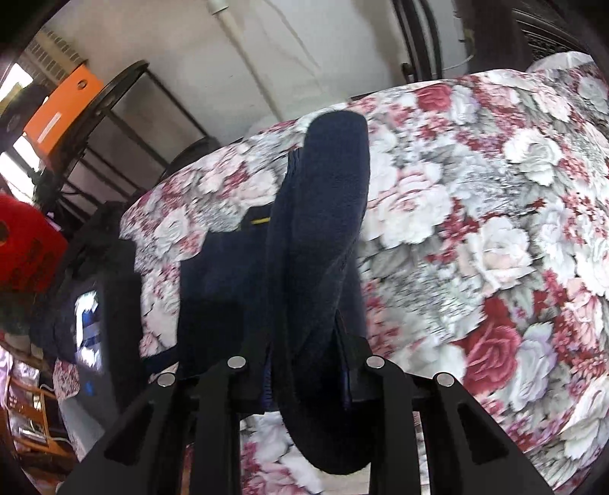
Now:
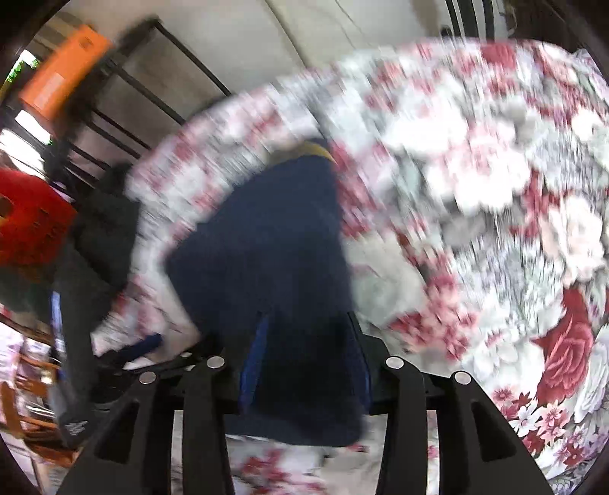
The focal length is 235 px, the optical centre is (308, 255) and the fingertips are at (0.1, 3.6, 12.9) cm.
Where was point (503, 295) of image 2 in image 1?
[422, 310]
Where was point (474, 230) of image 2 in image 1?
[396, 261]
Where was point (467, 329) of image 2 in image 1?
[391, 338]
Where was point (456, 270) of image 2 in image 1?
[381, 295]
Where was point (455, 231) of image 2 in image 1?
[379, 263]
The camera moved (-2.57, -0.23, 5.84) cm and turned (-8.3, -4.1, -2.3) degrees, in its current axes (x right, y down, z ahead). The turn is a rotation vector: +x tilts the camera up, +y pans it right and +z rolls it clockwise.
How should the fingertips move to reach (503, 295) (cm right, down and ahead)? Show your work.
In image 1: (422, 310)
Lens distortion: too large to triangulate
Estimated depth ≈ 11.6 cm
Right of the camera ≈ 13.3 cm
Down from the camera ≈ 2.7 cm
Offset = (right, down, depth) − fingertips = (13.3, 2.7, 11.6) − (0.1, 3.6, 12.9) = (13.2, -0.9, -1.3) cm
Is that point where the fingertips would close? no
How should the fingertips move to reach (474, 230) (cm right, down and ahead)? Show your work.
In image 1: (396, 261)
Lens distortion: too large to triangulate
Estimated depth ≈ 13.8 cm
Right of the camera ≈ 12.1 cm
Down from the camera ≈ -1.8 cm
Offset = (right, down, depth) − fingertips = (12.1, -1.8, 13.8) − (0.1, 3.6, 12.9) = (12.0, -5.4, 0.9) cm
Is that point where the fingertips would close? no
